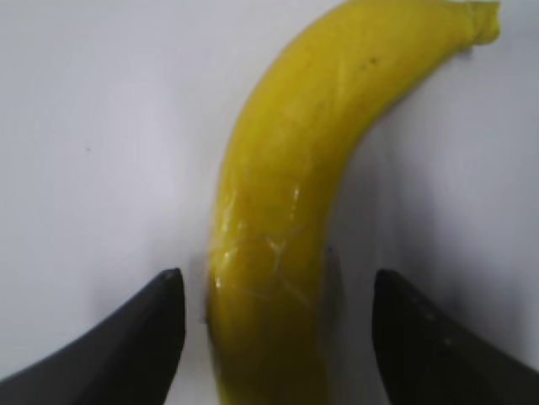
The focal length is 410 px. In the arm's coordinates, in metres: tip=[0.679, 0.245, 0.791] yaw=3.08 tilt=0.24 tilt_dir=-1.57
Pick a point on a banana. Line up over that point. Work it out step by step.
Banana: pixel (301, 122)
Spot straight below the gripper: (279, 302)
Error right in the picture ~ 0.005 m
Error up in the picture ~ 0.050 m
Picture right, in the arm's axes = (cos(yaw), sin(yaw)) = (cos(3.08), sin(3.08)) = (-0.998, 0.062)
Picture up, in the arm's axes = (-sin(yaw), cos(yaw)) = (-0.062, -0.998)
Move = error right * picture right + error up * picture up = 0.005 * (-0.998, 0.062) + 0.050 * (-0.062, -0.998) = (-0.008, -0.050) m
New position = tip + move = (0.679, 0.245) + (-0.008, -0.050) = (0.671, 0.195) m
Length of the move = sqrt((-0.008)**2 + (-0.050)**2) = 0.051 m
Lined up before the move (within 0.02 m)? 0.051 >= 0.02, so no
